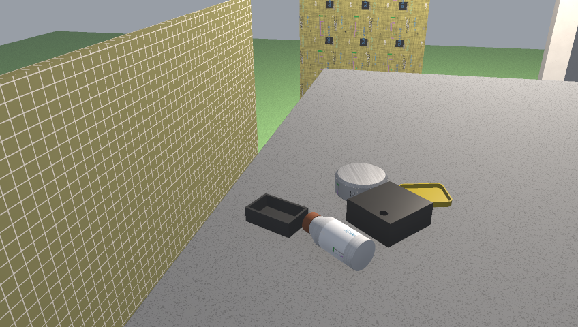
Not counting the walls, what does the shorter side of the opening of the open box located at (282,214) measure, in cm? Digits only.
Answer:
4.3
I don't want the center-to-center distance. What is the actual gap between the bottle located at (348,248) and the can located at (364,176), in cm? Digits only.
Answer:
9.1
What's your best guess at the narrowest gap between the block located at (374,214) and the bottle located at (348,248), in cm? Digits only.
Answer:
3.8
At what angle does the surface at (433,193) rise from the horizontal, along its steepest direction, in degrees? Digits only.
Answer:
0
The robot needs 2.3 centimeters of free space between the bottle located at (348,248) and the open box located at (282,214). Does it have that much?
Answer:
nope
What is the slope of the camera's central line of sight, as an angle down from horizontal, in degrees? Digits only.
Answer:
26
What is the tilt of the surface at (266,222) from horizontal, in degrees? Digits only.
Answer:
90
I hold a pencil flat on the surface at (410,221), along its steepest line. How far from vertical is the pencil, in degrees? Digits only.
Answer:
0
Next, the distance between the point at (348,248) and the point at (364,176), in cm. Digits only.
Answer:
19.4
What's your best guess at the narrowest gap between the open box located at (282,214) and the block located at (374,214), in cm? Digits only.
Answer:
5.6
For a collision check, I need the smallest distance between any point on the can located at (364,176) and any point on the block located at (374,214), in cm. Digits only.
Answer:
0.6
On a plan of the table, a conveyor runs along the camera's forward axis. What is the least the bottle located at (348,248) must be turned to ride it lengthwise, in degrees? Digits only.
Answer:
39
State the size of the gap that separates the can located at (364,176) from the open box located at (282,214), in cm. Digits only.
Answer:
8.2
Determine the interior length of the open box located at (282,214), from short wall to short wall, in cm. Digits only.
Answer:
7.2
